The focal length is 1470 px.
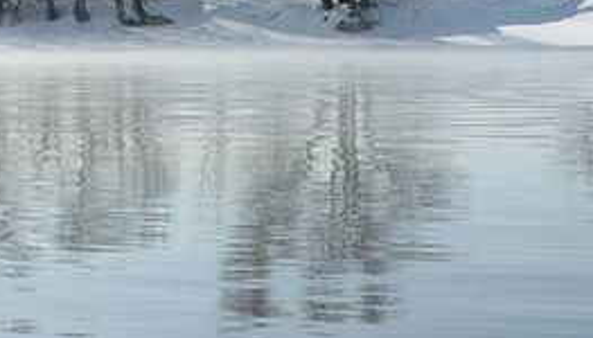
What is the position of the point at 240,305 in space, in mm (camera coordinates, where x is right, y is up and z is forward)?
(-251, -613, 6712)

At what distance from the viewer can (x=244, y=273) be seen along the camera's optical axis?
7.53 metres

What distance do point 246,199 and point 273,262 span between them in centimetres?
275

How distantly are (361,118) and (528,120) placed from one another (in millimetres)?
2183

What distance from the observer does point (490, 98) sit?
23.7m

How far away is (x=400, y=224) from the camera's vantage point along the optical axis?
30.4 feet

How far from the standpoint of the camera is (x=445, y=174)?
12.1m

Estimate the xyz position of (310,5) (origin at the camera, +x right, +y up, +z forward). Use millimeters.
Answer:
(619, 7542, 67999)

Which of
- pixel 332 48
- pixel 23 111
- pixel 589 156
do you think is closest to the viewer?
pixel 589 156

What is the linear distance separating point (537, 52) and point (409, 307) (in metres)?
47.0

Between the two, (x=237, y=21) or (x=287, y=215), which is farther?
(x=237, y=21)

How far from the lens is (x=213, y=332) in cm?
615

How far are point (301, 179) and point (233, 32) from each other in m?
52.3

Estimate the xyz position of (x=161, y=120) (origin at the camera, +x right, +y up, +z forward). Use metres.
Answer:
(-1.66, 0.60, 18.39)

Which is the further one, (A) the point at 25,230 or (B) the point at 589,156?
(B) the point at 589,156

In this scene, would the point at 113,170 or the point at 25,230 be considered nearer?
the point at 25,230

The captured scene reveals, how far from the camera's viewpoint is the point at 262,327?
620 centimetres

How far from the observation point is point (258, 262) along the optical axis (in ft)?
25.8

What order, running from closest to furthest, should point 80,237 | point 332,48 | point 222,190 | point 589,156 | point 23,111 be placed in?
point 80,237
point 222,190
point 589,156
point 23,111
point 332,48

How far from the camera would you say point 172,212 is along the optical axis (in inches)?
391

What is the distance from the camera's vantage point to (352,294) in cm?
693

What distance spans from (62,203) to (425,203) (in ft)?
8.26

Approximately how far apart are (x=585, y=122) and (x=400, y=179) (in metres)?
6.63
